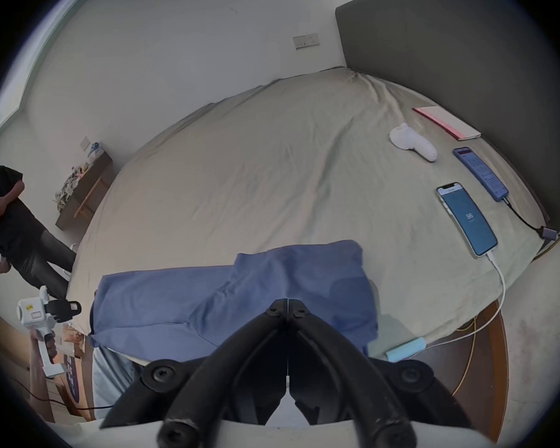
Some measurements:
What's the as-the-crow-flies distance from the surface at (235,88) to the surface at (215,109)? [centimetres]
28.4
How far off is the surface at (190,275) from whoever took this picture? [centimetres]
29.9
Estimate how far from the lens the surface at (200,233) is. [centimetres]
35.2
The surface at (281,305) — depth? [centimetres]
9.7
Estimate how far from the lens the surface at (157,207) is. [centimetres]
48.1
